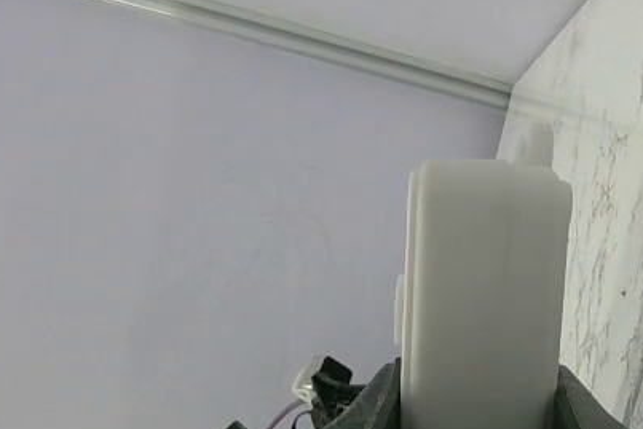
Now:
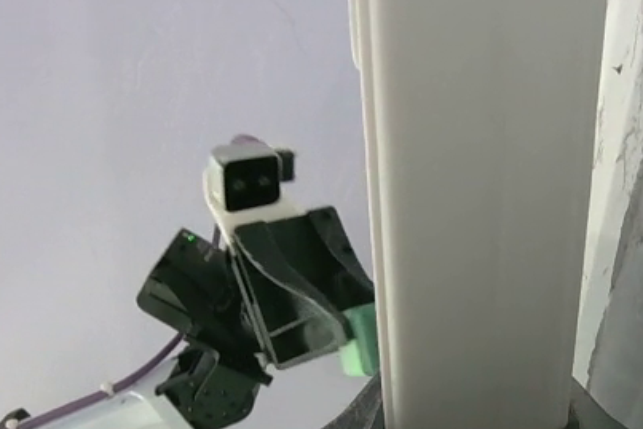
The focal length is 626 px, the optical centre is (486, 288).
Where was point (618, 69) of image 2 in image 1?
[623, 293]
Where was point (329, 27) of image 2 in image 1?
[362, 245]
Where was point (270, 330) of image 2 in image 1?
out of view
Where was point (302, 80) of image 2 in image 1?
[330, 286]
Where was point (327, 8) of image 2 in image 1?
[363, 230]
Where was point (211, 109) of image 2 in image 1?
[243, 303]
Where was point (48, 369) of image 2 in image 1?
out of view
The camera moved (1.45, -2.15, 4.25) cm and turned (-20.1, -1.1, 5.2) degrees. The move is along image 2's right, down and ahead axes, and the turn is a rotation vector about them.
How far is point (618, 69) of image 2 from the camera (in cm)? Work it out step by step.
Same point in image 1: (623, 293)
Lens distortion: small
Corrected for the turn = (623, 293) rotated by (20.1, 1.1, -5.2) degrees = (635, 50)
Shift in y = 50 - 69 = -19 px
Pixels from centre = 50 - 288 = -238 px
Depth = (focal length * move down - pixels from centre * move ahead) / shift = (626 * (-2.15) - (-238) * 4.25) / (-19) = (-1345.9 - (-1011.5)) / (-19) = -334.4 / (-19) = 17.6 cm
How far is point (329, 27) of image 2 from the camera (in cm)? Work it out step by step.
Same point in image 1: (362, 245)
Lens distortion: small
Corrected for the turn = (362, 245) rotated by (20.1, 1.1, -5.2) degrees = (350, 22)
Shift in x = 350 - 329 = 21 px
Pixels from centre = 350 - 486 = -136 px
Depth = (focal length * move right - pixels from centre * move ahead) / shift = (626 * 1.45 - (-136) * 4.25) / 21 = (907.7 - (-578)) / 21 = 1485.7 / 21 = 70.7 cm
